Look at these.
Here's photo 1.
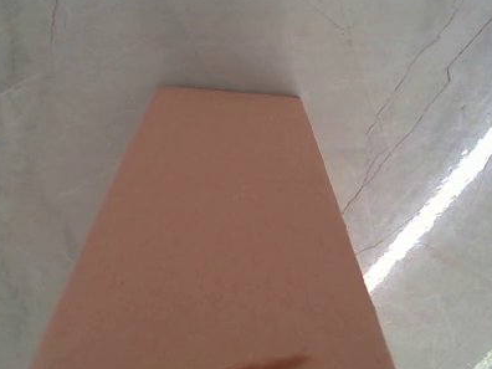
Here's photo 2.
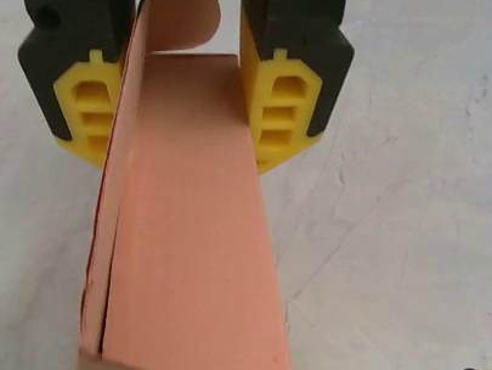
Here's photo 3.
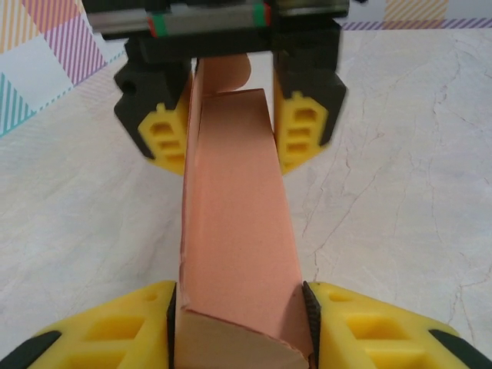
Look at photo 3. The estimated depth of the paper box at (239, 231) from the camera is 10cm.
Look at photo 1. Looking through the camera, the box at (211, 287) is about 7cm away.
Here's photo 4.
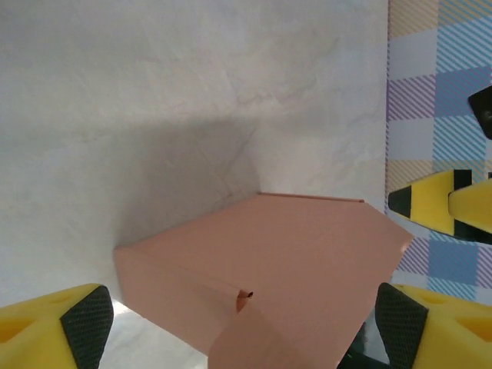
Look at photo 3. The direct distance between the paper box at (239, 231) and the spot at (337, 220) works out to 14cm.
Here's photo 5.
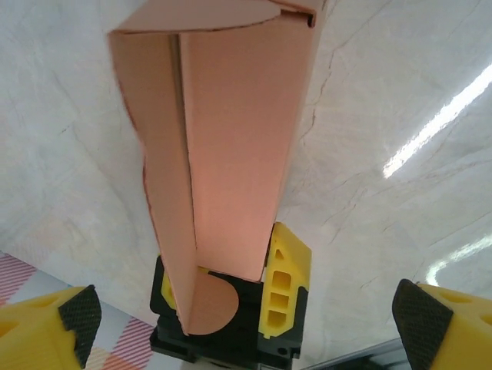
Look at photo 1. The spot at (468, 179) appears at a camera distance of 15cm.
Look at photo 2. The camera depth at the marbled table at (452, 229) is 26cm.
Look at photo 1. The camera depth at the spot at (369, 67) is 13cm.
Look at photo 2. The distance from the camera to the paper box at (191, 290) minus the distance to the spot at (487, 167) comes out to -20cm.
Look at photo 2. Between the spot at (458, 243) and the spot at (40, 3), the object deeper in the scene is the spot at (458, 243).
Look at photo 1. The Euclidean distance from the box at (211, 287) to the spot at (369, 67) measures 9cm.
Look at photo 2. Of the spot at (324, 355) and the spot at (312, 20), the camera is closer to the spot at (312, 20).
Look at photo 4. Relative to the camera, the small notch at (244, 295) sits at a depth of 13cm.
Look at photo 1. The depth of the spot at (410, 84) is 13cm.
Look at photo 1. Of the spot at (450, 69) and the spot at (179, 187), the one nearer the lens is the spot at (179, 187).
